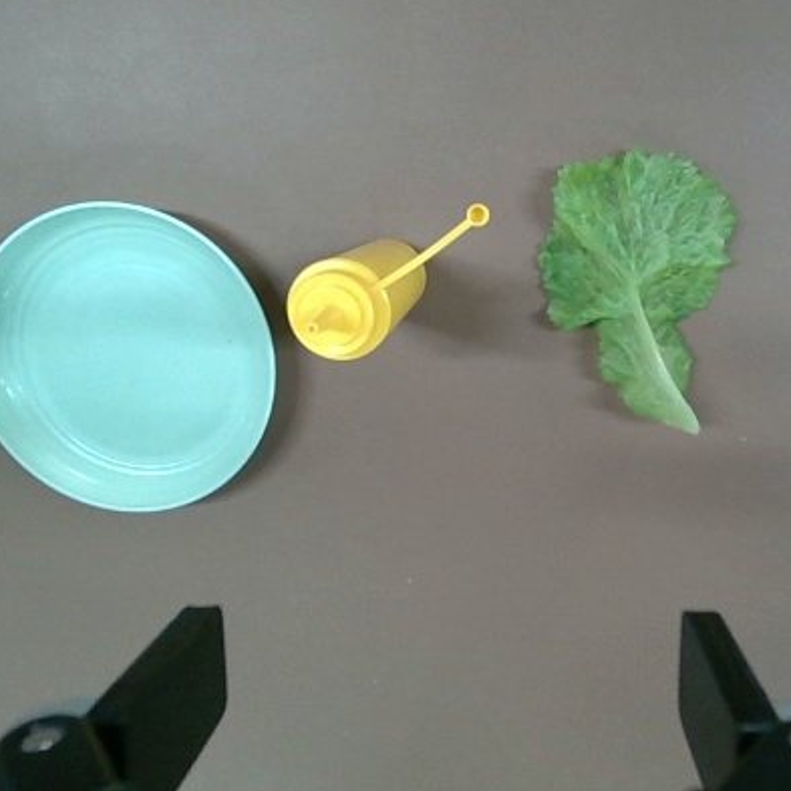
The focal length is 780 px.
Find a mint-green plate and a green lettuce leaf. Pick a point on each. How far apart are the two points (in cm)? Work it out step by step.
Mint-green plate: pixel (117, 341), depth ≈ 49.8 cm
Green lettuce leaf: pixel (633, 260), depth ≈ 46.3 cm
Offset across the image ≈ 32.9 cm
Depth offset = 49.8 - 46.3 = 3.5 cm
Distance = √(offset across the image² + depth offset²) = √(32.9² + 3.5²) = 33.1 cm
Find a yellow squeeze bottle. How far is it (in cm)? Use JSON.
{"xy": [347, 300], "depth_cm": 34.1}
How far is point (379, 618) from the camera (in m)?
0.535
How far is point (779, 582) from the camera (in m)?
0.515
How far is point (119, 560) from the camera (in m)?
0.537
